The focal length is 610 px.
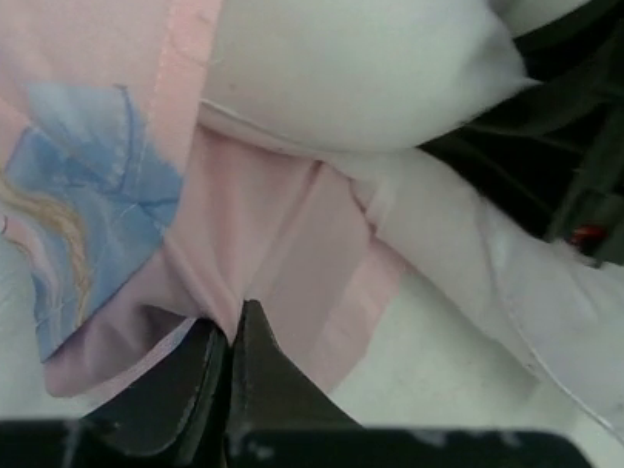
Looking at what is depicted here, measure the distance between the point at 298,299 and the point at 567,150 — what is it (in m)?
0.134

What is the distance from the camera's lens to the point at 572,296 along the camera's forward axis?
0.271 metres

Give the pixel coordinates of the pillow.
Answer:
[356,3]

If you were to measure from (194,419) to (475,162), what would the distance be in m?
0.202

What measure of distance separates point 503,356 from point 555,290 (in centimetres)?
11.4

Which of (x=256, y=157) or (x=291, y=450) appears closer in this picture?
(x=291, y=450)

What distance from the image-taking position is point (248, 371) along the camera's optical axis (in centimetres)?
9.5

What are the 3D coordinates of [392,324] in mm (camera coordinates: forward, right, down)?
(339, 44, 50)

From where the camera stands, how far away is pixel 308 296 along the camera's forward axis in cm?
29.4

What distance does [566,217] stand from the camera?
0.220m

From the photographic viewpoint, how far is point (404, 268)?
0.336 metres

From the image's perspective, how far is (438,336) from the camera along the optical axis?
35.3 cm

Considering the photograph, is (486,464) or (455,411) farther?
(455,411)

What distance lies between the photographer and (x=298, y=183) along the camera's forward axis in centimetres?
27.6

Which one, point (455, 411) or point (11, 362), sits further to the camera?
point (455, 411)

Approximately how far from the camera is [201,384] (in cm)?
9.0

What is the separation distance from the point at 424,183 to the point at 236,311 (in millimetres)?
164

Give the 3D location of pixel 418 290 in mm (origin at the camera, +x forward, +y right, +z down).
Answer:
(349, 59, 32)
